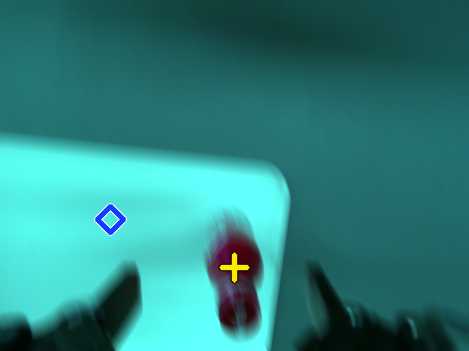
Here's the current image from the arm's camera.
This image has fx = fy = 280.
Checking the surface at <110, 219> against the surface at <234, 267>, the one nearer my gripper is the surface at <234, 267>.
